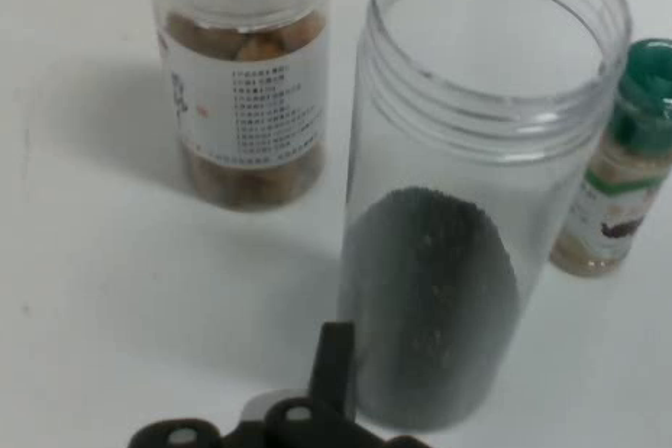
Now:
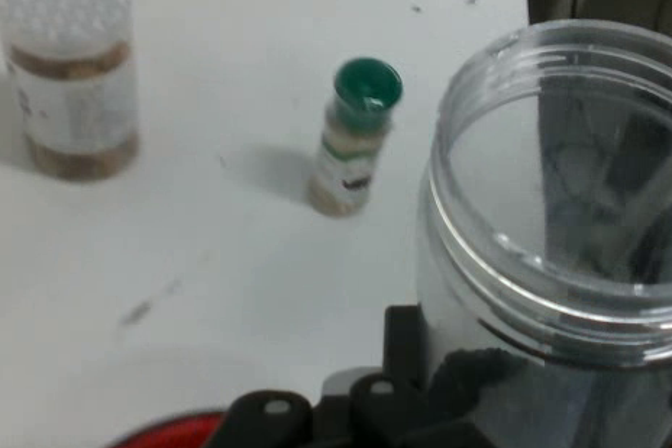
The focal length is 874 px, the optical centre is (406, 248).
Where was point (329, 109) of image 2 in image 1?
[602, 120]
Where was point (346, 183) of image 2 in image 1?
[607, 228]
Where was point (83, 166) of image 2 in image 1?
[250, 186]
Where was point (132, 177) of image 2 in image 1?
[310, 205]
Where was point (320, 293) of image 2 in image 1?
[562, 384]
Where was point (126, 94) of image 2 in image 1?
[313, 88]
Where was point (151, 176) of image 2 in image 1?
[334, 204]
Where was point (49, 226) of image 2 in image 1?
[199, 266]
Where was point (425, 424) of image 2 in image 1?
on the gripper
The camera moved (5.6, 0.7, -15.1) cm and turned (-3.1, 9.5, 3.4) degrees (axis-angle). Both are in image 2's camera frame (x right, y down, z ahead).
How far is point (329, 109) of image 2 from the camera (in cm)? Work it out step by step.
Match in image 1: (602, 120)
Lens distortion: small
Without the rotation = (602, 120) rotated by (3.1, -9.5, -3.4) degrees = (446, 68)
Parallax in x = 446 - 329 = 117 px
Pixels from centre = 446 - 406 = 40 px
Depth = (focal length * move right - pixels from centre * move ahead) / parallax = (874 * 5.6 - 40 * (-15.1)) / 117 = (4894.4 - (-604)) / 117 = 5498.4 / 117 = 47.0 cm
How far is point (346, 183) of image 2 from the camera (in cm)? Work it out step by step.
Match in image 1: (607, 228)
Lens distortion: small
Without the rotation = (607, 228) rotated by (3.1, -9.5, -3.4) degrees = (456, 174)
Parallax in x = 456 - 346 = 110 px
Pixels from centre = 456 - 406 = 50 px
Depth = (focal length * move right - pixels from centre * move ahead) / parallax = (874 * 5.6 - 50 * (-15.1)) / 110 = (4894.4 - (-755)) / 110 = 5649.4 / 110 = 51.4 cm
